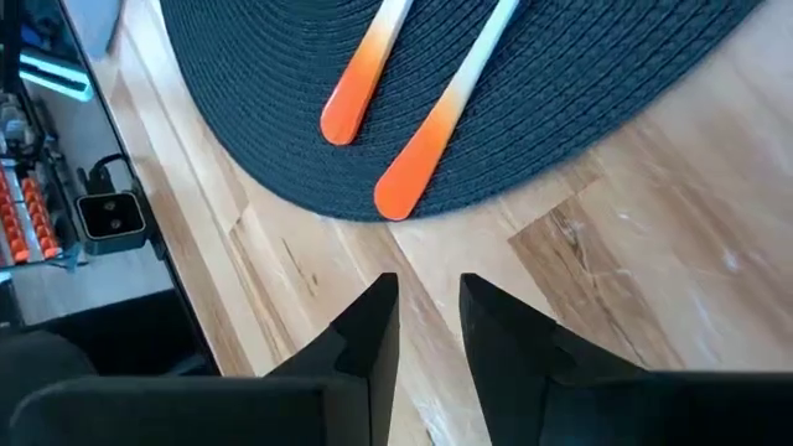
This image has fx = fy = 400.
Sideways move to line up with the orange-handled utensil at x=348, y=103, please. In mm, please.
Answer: left: 31
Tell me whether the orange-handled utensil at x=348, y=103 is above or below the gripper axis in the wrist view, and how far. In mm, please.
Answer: up: 43
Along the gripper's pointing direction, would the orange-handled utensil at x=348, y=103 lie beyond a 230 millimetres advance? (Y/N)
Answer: N.
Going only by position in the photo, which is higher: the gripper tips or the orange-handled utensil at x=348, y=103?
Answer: The orange-handled utensil at x=348, y=103.
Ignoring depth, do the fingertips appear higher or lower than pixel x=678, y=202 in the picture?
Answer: Lower.
